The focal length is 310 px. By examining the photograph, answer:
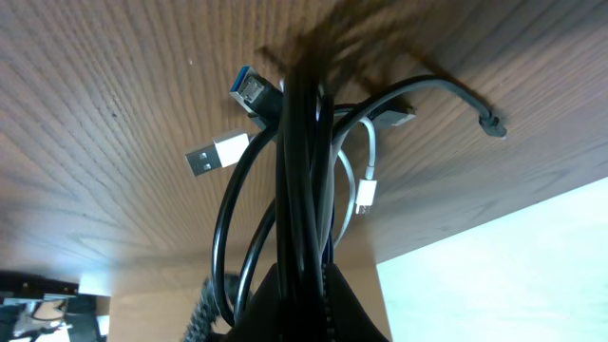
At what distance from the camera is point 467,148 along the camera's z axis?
22.7 centimetres

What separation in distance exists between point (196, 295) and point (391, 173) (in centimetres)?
86.7

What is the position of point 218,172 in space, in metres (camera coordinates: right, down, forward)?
(-0.058, 0.001, 0.203)

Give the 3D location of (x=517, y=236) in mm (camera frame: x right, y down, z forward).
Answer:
(337, 103, 487)

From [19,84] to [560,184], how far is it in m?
0.494

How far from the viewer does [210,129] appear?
15.6 cm

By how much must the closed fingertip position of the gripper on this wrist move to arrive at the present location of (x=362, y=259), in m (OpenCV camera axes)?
(0.155, 0.208, 0.747)

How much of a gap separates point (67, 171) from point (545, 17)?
0.242m

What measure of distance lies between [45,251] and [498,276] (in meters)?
0.649

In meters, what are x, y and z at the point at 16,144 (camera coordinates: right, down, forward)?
(-0.136, -0.012, 0.144)

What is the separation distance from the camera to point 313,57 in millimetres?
119

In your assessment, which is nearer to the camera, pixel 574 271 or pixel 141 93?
pixel 141 93

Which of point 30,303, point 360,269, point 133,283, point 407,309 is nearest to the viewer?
point 30,303

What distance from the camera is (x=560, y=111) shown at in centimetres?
19.3

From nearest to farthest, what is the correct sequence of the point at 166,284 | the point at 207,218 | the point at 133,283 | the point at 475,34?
the point at 475,34
the point at 207,218
the point at 133,283
the point at 166,284

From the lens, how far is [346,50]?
11.9 centimetres

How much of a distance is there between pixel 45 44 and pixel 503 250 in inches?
24.15

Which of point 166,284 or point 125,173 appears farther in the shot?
point 166,284

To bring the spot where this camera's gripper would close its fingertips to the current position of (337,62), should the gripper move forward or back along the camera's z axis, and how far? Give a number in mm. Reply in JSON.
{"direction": "forward", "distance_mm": 28}

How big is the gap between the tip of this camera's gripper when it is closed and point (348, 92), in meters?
0.088

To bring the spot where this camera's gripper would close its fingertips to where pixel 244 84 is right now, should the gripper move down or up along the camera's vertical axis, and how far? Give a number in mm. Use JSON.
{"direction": "up", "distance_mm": 66}

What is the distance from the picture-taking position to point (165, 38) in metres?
0.102

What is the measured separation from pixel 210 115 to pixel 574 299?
0.517 metres

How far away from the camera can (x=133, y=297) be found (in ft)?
3.001

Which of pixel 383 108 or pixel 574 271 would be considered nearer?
pixel 383 108

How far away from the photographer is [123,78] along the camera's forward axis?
11.5 centimetres

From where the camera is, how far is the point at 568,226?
40.8 centimetres
